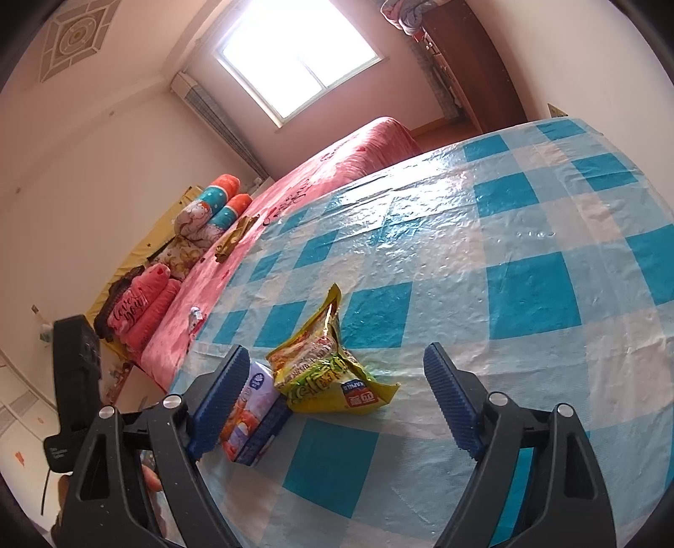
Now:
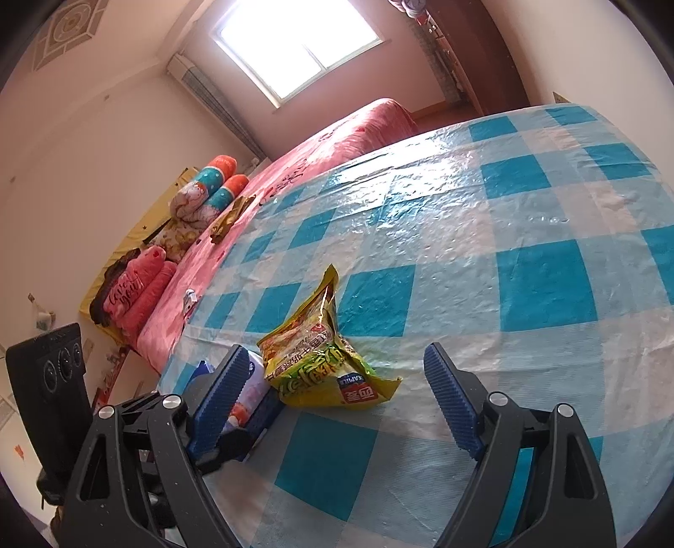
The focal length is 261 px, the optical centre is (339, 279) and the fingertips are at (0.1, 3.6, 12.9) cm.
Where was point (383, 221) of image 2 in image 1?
[383, 242]
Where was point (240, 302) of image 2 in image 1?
[248, 319]
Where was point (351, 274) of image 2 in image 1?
[354, 291]
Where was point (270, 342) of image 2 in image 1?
[278, 355]
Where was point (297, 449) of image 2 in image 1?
[304, 452]
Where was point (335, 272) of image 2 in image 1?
[339, 291]
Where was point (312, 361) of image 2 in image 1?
[318, 369]
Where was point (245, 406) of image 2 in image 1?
[254, 413]
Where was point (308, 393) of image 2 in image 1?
[314, 399]
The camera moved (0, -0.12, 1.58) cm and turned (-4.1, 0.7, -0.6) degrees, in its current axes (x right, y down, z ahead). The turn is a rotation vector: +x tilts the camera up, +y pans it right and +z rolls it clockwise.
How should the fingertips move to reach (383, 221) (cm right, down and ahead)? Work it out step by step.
In image 1: (383, 242)
Lens distortion: small
Without the rotation = (383, 242) rotated by (4.1, -0.7, 0.6) degrees = (381, 223)
Parallax in x = 381 - 383 = -2 px, too small to triangulate
Depth ≈ 23.2 cm
Right of the camera ≈ 4.1 cm
Down from the camera ≈ -5.3 cm
Offset = (right, down, depth) - fingertips = (4.1, -5.3, 23.2) - (0.1, 3.6, 12.9) = (4.0, -8.9, 10.3) cm
Between the fingers? no
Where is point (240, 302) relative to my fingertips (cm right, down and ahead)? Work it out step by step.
In image 1: (248, 319)
Lens distortion: small
Without the rotation = (248, 319) rotated by (4.1, -0.7, 0.6) degrees = (245, 299)
Parallax in x = 245 - 240 = 5 px, too small to triangulate
Depth ≈ 29.7 cm
Right of the camera ≈ -11.9 cm
Down from the camera ≈ 2.8 cm
Offset = (right, down, depth) - fingertips = (-11.9, 2.8, 29.7) - (0.1, 3.6, 12.9) = (-12.0, -0.8, 16.8) cm
Between the fingers? no
